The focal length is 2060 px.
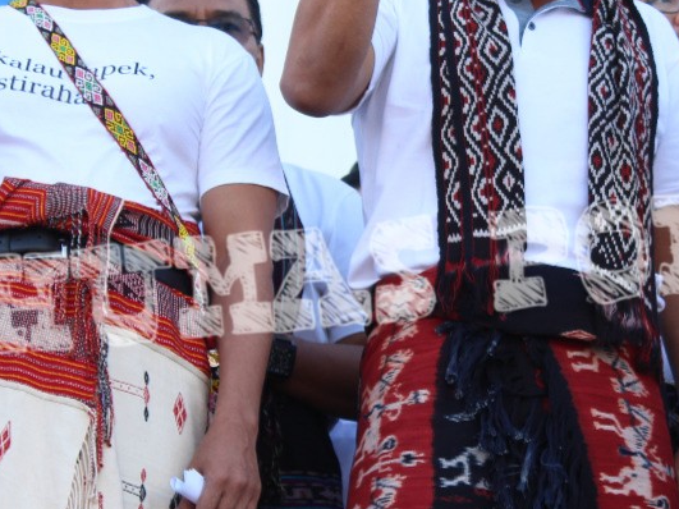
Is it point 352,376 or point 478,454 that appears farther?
point 352,376

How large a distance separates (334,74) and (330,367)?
2.80 feet

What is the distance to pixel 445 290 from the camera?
3.35 m

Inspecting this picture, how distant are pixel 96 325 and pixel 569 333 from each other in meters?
0.76

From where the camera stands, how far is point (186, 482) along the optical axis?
10.9ft

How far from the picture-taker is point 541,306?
3.35 metres

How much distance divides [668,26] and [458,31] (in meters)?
0.56

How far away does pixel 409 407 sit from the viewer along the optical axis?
130 inches

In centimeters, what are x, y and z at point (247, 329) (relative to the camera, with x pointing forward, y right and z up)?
(358, -16, -13)

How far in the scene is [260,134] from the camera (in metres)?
3.72

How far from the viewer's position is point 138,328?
11.2 feet

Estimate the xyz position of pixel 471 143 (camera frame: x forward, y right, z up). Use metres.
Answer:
(3.43, 0.22, 0.18)

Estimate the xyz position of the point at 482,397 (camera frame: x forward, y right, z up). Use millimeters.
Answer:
(3276, 227, -227)

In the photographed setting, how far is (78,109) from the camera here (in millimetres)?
3567

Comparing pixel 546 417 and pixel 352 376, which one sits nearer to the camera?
pixel 546 417

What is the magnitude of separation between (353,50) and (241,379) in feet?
1.94

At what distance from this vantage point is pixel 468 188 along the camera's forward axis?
3.40m

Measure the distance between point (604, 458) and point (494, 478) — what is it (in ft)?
0.63

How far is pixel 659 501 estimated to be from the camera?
3316 millimetres

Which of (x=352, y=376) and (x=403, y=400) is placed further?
(x=352, y=376)

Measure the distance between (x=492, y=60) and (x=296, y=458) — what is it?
94 centimetres
